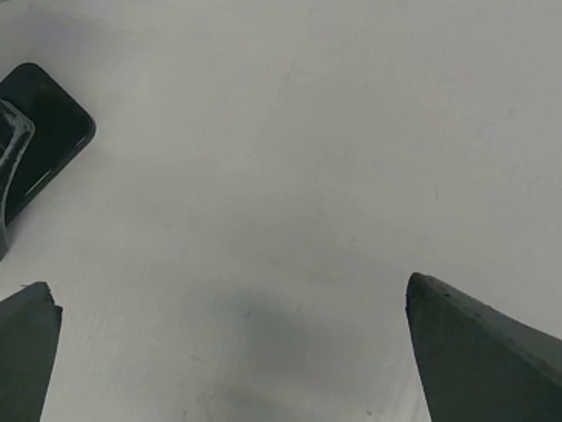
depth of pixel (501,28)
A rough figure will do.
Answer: Approx. 36 cm.
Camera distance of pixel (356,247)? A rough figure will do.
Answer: Approx. 34 cm.
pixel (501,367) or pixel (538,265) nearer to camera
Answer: Pixel (501,367).
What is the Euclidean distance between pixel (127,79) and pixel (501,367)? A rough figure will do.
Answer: Approx. 32 cm.
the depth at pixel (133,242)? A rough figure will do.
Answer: Approx. 35 cm.
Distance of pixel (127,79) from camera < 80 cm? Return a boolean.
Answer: True
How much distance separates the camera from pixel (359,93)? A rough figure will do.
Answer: Approx. 36 cm.
